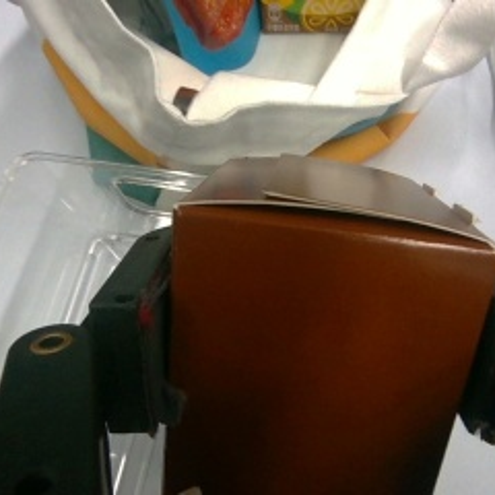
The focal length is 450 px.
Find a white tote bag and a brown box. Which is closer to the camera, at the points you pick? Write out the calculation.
White tote bag: pixel (320, 83), depth ≈ 21.3 cm
Brown box: pixel (337, 273), depth ≈ 7.4 cm
Comparison: 7.4 < 21.3
Closer to the camera: brown box
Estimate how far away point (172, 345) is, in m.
0.080
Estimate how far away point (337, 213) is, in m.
0.077
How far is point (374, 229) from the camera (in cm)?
7.3
